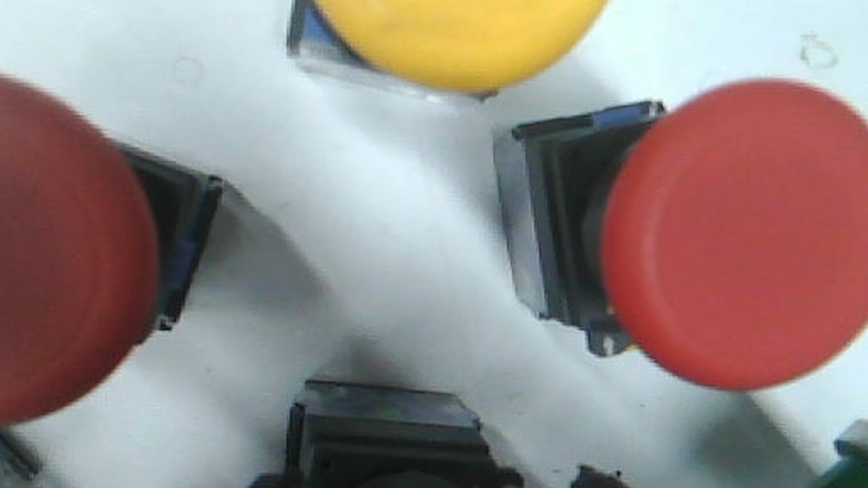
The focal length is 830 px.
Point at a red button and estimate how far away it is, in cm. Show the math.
Location: (751, 226)
Endpoints: (751, 82), (751, 388)
Span in pixels = 388 - 82 = 306 px
Physical span ≈ 3.7 cm
Distance from the camera = focal length * physical span / span in pixels = 830 * 3.7 / 306 = 10.0 cm
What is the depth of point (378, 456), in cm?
13.8
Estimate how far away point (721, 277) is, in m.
0.101
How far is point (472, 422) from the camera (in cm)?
15.8
